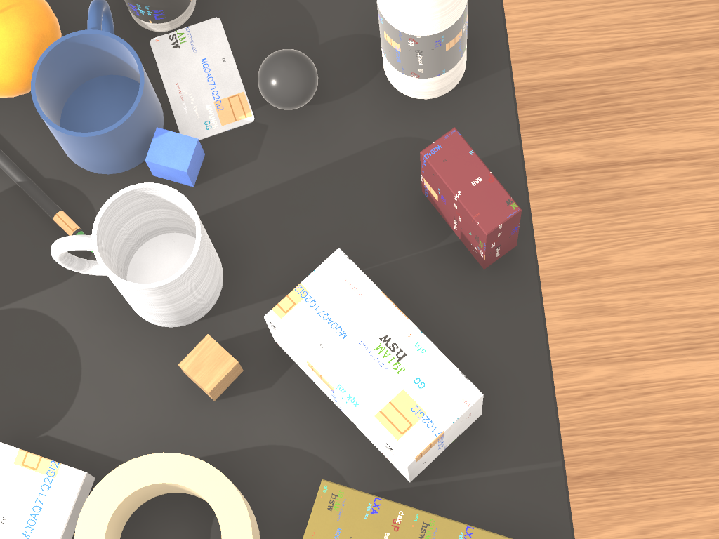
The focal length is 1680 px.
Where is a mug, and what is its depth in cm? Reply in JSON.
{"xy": [150, 253], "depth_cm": 117.7}
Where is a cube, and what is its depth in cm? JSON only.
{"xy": [210, 367], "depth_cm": 112.8}
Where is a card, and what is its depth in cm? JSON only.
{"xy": [202, 80], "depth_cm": 121.2}
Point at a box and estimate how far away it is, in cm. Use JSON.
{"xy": [470, 198], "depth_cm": 109.0}
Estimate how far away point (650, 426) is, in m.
2.067
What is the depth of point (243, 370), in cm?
115.6
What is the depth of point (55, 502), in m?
1.111
